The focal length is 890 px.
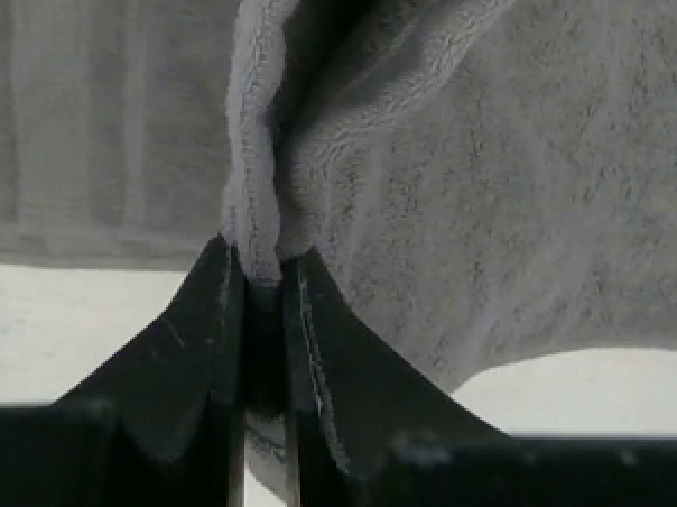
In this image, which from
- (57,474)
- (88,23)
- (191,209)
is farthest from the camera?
(191,209)

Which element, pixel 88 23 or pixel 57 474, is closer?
pixel 57 474

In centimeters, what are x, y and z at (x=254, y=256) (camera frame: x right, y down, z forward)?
(-1.2, 0.0, 12.8)

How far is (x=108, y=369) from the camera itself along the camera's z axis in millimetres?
91

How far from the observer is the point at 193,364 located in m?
0.092

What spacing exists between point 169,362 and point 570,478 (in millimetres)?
64

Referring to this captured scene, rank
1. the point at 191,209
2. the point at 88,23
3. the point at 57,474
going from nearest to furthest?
1. the point at 57,474
2. the point at 88,23
3. the point at 191,209

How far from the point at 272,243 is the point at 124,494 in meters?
0.086

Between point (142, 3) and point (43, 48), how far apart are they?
0.041m

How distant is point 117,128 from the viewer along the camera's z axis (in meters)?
0.335

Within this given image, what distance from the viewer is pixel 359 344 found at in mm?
100

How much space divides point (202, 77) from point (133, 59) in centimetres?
2.7

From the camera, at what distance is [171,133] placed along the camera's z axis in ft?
1.104

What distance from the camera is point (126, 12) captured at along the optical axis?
12.34 inches

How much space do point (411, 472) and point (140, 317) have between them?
0.350m

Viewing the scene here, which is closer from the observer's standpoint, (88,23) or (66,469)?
(66,469)

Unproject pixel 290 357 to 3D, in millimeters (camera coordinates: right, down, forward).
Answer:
(-5, 11, 96)

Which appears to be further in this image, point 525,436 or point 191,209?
point 191,209

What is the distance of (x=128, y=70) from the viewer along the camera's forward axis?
12.76 inches

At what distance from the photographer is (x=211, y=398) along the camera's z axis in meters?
0.083

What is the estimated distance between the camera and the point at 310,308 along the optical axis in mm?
110

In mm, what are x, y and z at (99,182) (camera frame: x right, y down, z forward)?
(-95, -28, 343)
